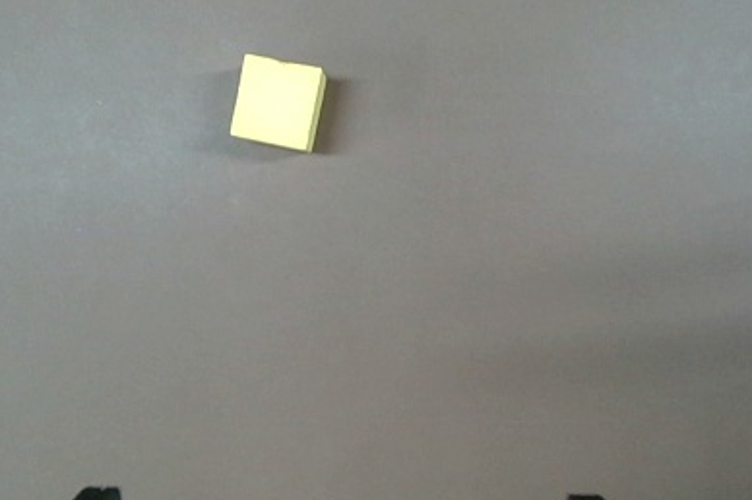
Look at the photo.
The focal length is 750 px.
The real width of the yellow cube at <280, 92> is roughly 0.061 m.
